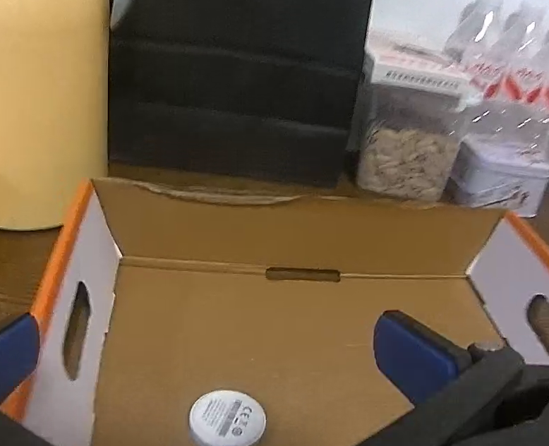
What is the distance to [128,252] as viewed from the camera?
0.377 metres

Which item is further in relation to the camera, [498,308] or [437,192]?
[437,192]

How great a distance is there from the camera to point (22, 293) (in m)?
0.336

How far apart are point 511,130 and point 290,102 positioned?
0.970 feet

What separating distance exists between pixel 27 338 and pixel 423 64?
0.432 metres

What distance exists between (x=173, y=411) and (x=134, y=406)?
0.022 metres

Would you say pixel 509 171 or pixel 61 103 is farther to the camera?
pixel 509 171

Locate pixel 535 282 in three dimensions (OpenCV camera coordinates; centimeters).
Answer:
(19.7, 4.7, 35.9)

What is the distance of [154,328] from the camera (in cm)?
33.3

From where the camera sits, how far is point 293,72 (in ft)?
1.608

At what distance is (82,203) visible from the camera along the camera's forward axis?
318mm

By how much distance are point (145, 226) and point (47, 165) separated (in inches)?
3.72

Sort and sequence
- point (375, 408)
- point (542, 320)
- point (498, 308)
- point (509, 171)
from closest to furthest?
1. point (375, 408)
2. point (542, 320)
3. point (498, 308)
4. point (509, 171)

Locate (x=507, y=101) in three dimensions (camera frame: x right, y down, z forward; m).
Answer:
(0.284, -0.140, 0.580)

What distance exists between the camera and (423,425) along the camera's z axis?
7.5 centimetres

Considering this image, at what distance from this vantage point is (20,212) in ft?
1.251

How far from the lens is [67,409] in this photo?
233 mm

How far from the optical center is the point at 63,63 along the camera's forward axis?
1.144 ft

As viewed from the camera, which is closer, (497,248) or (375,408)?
(375,408)

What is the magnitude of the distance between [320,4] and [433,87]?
12.9 cm

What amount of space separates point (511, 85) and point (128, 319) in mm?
501

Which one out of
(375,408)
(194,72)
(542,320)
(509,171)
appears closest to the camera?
(375,408)

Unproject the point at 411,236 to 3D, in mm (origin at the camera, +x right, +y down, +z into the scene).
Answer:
(108, 12, 406)
